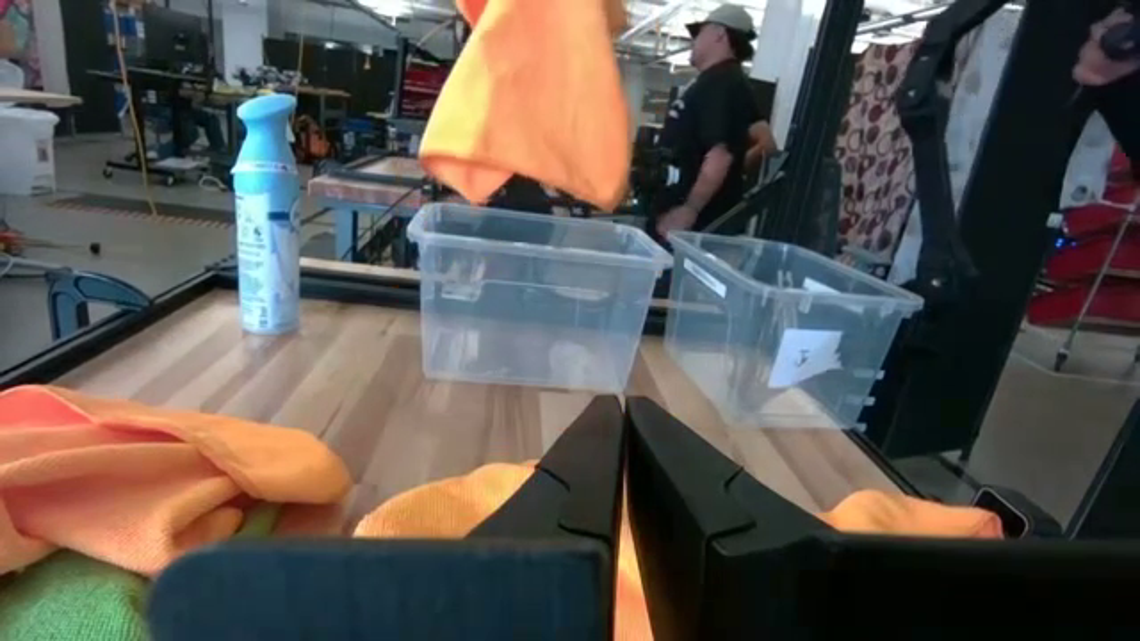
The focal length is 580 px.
Question: How wide is the white-and-blue spray bottle from the gripper's point of view?
Answer: 5.7cm

Question: length the white-and-blue spray bottle please
Answer: 24.1cm

Question: How long would a straight line from the orange towel at (446, 508) to the white-and-blue spray bottle at (268, 212) be?
Answer: 41.0cm

Question: Which of the two, the orange towel or the white-and-blue spray bottle, is further from the camera?
Answer: the white-and-blue spray bottle

